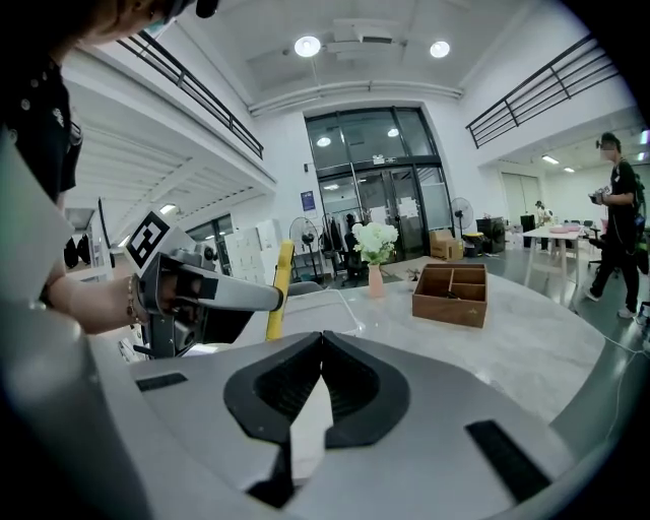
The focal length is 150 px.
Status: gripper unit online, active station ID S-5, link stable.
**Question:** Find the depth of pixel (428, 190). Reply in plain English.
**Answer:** Roughly 3454 mm from the viewpoint.

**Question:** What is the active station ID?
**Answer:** S-5

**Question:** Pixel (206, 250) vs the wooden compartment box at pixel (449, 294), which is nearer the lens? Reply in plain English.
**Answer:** Pixel (206, 250), I think.

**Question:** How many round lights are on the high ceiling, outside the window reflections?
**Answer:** Two

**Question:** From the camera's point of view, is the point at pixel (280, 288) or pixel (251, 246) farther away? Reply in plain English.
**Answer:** I'd go with pixel (251, 246).

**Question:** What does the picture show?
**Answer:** A gripper's view of a white table in a bright, high-ceilinged room, with a wooden box and a vase of flowers on the table and people nearby.

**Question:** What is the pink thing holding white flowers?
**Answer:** It is a vase.

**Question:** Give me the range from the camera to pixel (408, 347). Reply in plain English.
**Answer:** The camera is 295 mm from pixel (408, 347).

